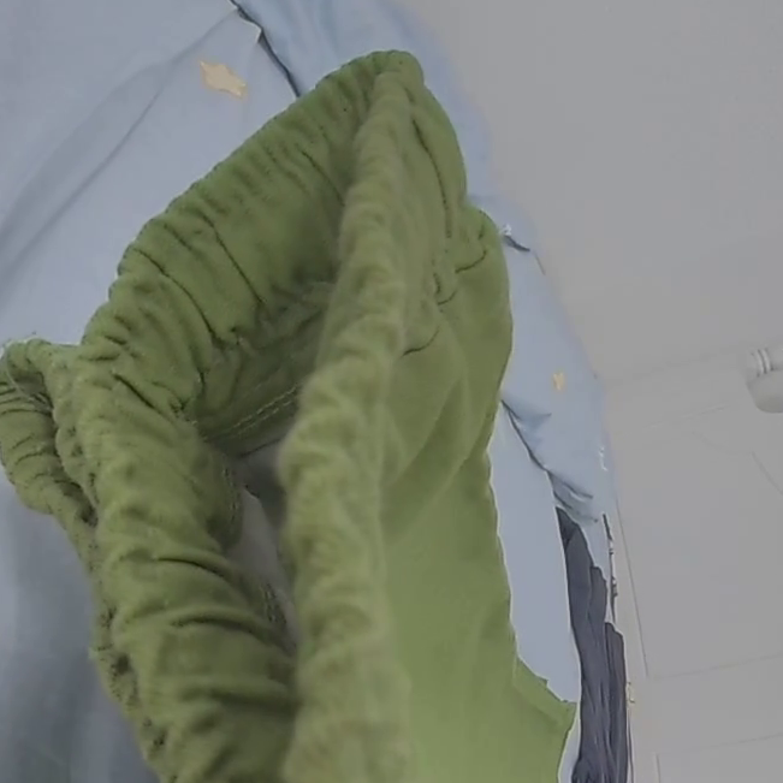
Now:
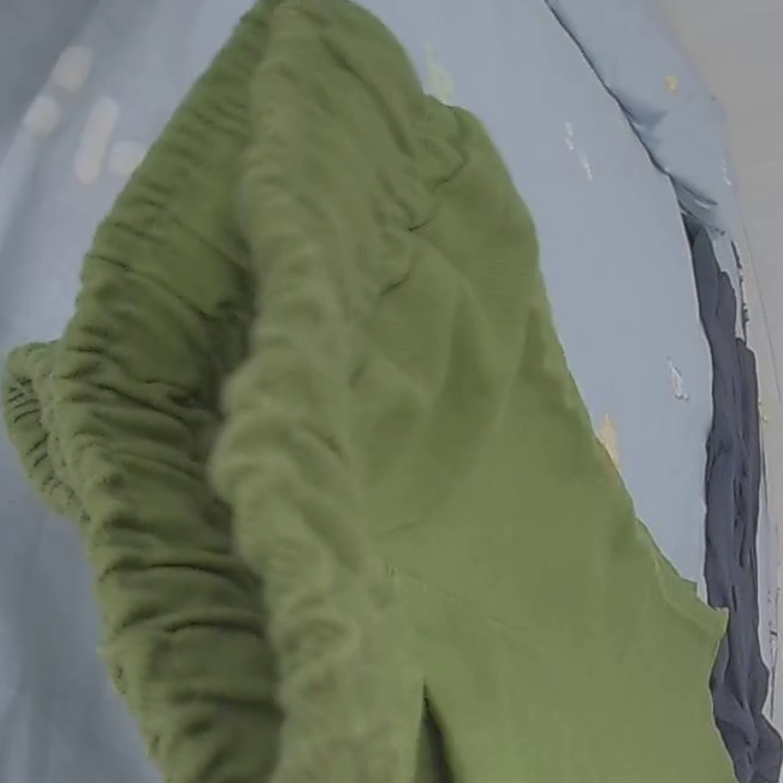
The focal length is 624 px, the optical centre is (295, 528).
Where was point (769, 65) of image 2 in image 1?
[647, 329]
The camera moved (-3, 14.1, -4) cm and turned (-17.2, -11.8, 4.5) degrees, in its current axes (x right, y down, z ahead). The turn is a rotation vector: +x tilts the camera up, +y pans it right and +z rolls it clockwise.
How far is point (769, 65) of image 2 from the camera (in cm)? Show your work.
Same point in image 1: (647, 329)
Lens distortion: too large to triangulate
Depth by eye ≈ 103.6 cm
